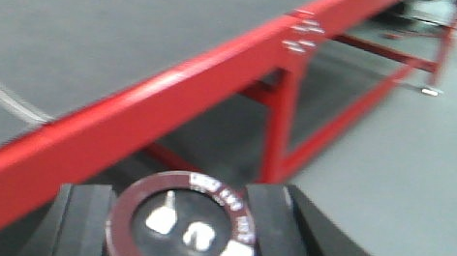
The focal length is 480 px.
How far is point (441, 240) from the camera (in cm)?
244.9
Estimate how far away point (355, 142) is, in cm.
327.6
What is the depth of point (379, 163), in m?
3.045
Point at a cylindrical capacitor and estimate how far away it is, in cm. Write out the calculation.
Pixel: (181, 233)
Endpoints: (108, 254), (253, 254)
Apparent size = 253 − 108 = 145 px
True size ≈ 2.7 cm
Depth = focal length × true size ÷ apparent size = 480 × 2.7 ÷ 145 = 8.9 cm
